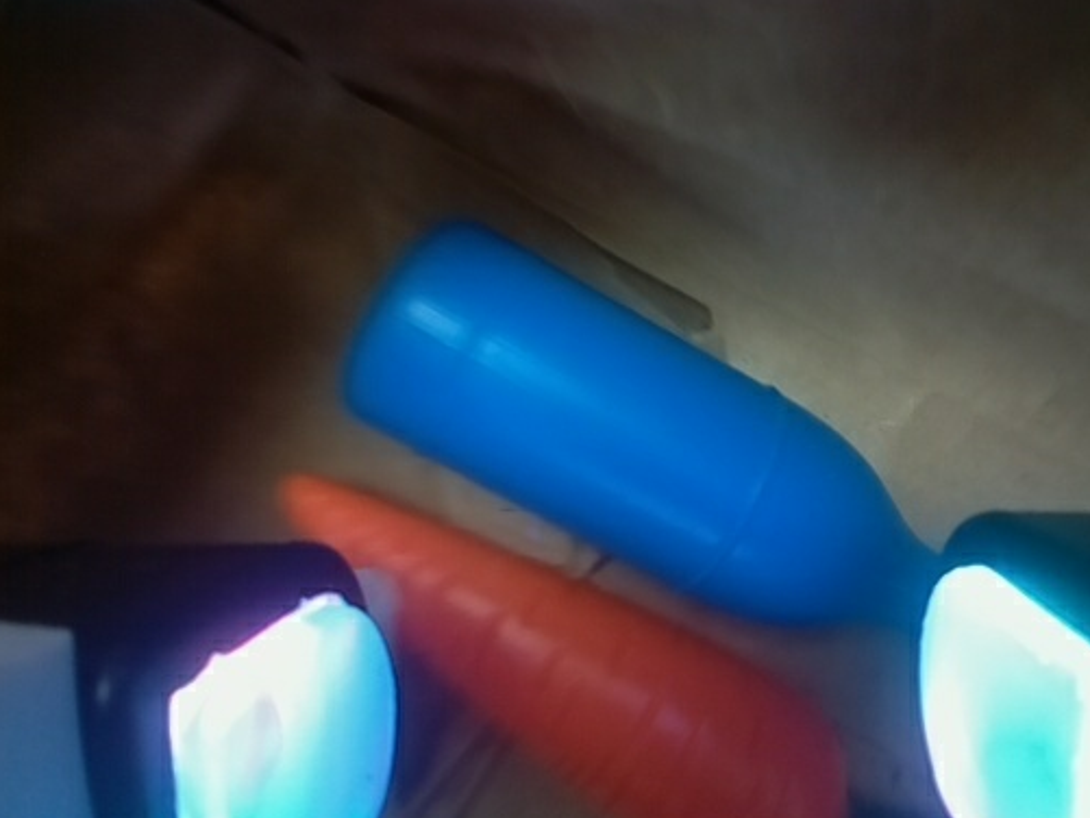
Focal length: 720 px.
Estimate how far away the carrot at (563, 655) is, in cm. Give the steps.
Real span ≈ 2.5 cm
Edge pixels: (516, 740), (600, 590)
Apparent span = √((600 − 516)² + (740 − 590)²) = 172 px
Distance = focal length × real span / apparent span = 720 × 2.5 / 172 = 10.5 cm
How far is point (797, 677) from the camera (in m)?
0.116
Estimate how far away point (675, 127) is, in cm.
12.2
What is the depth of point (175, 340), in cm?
13.4
